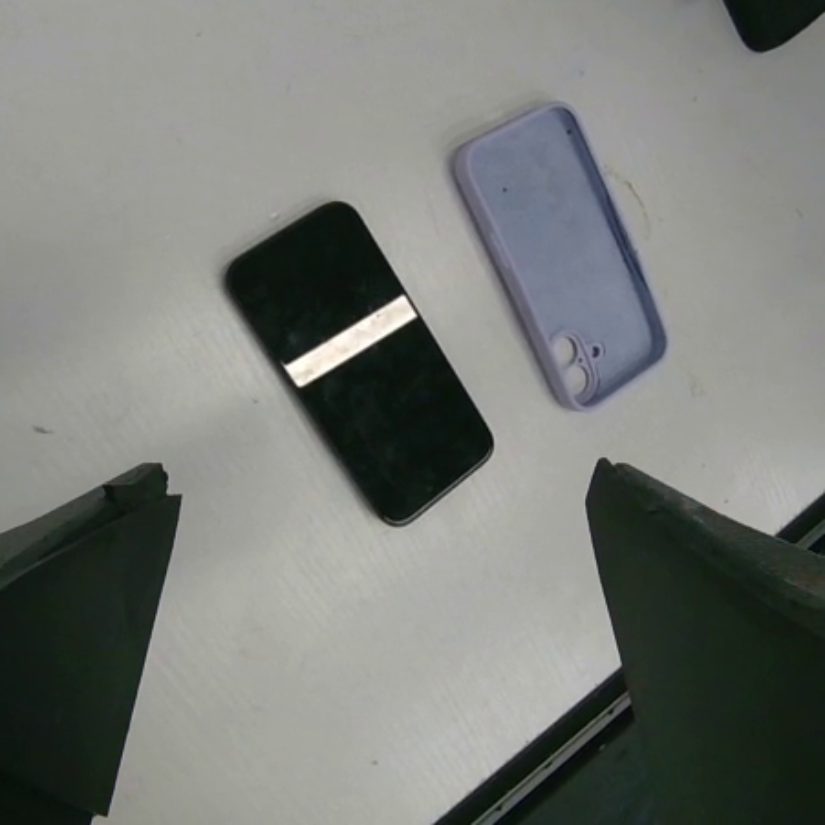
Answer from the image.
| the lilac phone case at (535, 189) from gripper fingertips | 26 cm |
